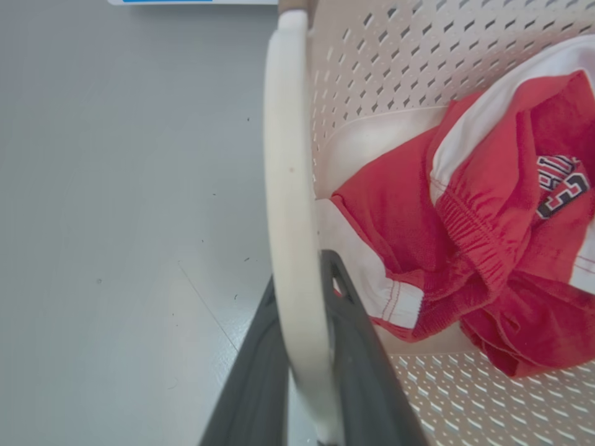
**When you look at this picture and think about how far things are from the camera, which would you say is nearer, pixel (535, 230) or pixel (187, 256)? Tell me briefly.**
Should be pixel (535, 230).

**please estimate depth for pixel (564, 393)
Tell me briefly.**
Maybe 160 millimeters.

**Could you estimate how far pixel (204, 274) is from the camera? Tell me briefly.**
The depth is 250 millimeters.

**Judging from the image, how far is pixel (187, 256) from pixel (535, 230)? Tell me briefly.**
242 millimeters or so.

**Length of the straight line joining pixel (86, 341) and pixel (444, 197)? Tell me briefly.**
Looks like 281 millimeters.

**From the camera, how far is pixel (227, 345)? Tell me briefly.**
Looks like 244 millimeters.

